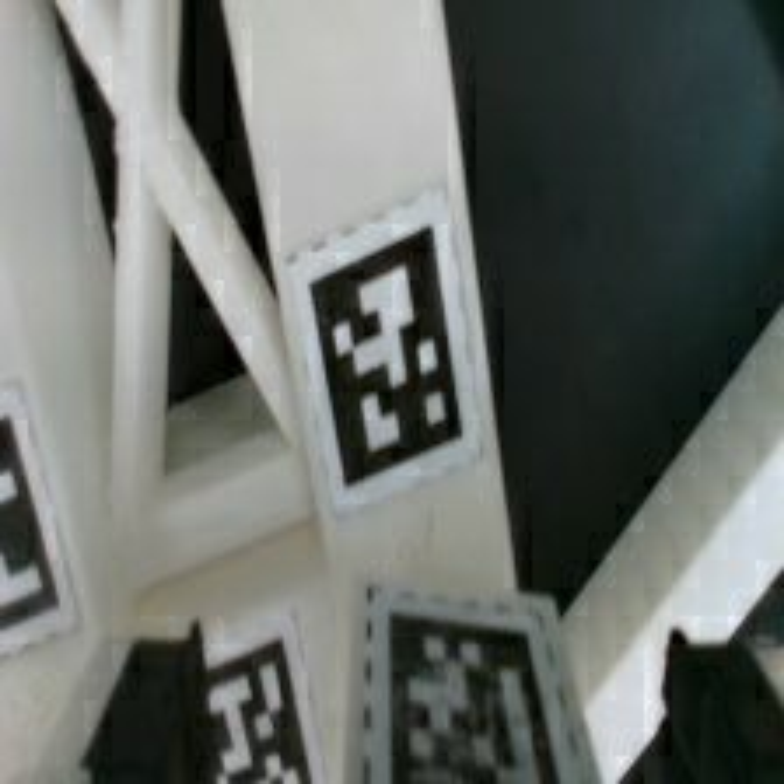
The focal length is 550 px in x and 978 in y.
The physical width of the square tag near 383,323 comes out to 25 mm.
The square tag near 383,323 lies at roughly 87 mm from the camera.
